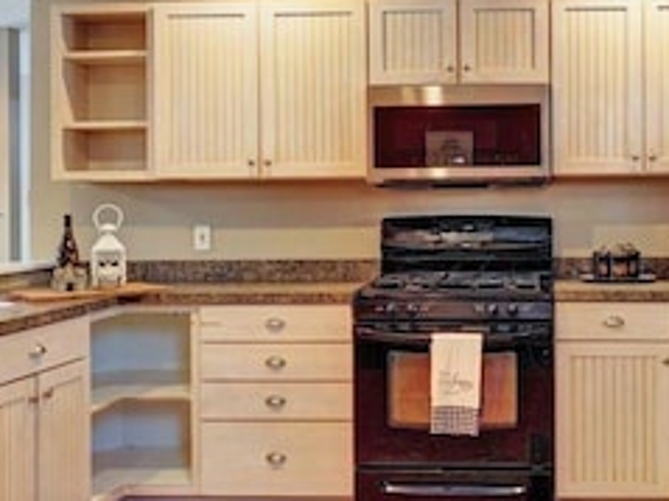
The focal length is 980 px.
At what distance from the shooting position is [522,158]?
12.9ft

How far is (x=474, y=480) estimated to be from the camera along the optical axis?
368 cm

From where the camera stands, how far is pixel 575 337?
368 cm

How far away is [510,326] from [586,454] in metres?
0.58

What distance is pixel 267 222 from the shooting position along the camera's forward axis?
4.42 m

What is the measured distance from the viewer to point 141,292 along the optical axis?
3913 millimetres

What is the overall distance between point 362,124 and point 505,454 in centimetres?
143

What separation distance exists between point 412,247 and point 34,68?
1.85m

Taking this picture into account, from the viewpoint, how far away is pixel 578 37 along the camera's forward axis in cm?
390

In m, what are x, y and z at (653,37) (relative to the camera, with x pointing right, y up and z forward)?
(1.28, 0.85, 3.87)

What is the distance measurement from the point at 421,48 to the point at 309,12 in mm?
492

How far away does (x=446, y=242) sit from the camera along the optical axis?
4226 millimetres

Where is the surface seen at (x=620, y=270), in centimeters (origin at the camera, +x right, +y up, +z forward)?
(119, -8, 403)

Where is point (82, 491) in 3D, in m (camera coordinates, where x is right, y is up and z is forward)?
(-0.90, -0.86, 3.57)

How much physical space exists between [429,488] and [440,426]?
0.26 m

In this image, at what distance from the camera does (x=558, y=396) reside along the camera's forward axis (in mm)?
3697

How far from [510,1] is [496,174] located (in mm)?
697

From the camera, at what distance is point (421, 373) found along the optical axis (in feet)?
12.1
